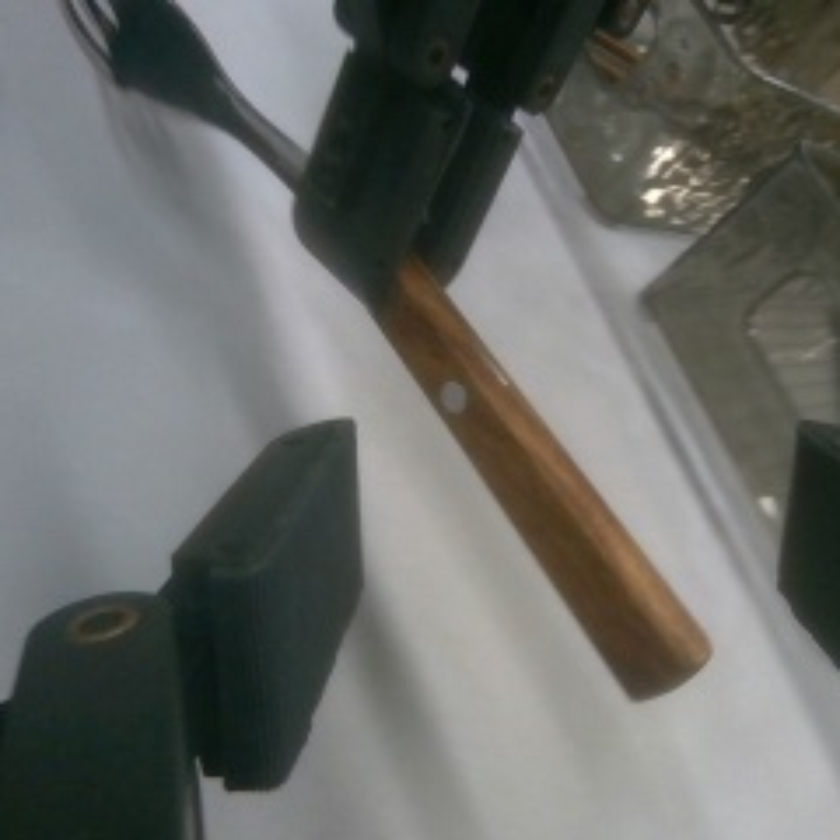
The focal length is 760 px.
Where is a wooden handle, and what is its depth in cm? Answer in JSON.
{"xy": [635, 621], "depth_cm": 11.0}
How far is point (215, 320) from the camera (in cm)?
17.1
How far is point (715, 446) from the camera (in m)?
0.263
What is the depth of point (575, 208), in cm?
29.2
